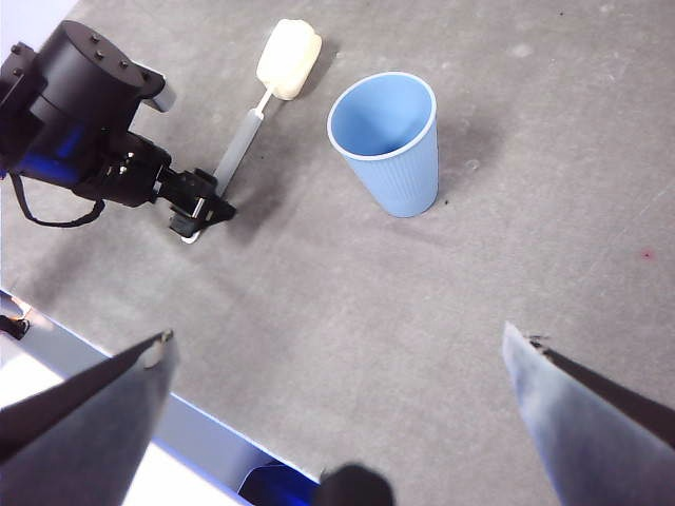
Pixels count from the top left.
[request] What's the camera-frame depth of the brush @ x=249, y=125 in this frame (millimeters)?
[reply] about 529 mm
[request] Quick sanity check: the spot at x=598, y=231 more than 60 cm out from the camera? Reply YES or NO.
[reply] NO
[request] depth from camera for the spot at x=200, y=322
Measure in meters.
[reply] about 0.461 m
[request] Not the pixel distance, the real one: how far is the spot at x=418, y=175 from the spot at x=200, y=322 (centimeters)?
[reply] about 25.1 cm
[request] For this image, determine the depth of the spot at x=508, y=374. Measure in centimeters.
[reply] about 35.3 cm
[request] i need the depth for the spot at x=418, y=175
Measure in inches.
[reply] about 14.6 in
